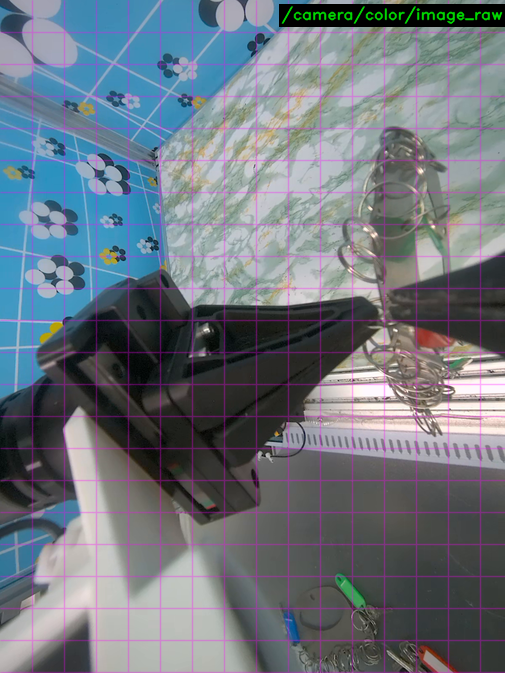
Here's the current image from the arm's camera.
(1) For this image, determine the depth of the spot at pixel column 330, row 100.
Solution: about 18.8 inches
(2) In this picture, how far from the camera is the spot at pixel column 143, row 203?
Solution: about 33.2 inches
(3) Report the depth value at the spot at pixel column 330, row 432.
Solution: about 19.9 inches
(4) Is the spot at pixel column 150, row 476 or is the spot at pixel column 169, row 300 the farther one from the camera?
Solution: the spot at pixel column 169, row 300
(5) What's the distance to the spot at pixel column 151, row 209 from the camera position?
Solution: about 34.0 inches
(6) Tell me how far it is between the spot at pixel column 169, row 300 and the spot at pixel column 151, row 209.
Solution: about 34.4 inches
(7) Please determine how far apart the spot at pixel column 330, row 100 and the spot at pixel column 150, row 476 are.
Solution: about 24.7 inches
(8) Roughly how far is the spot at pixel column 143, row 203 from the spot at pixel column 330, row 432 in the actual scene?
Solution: about 31.8 inches
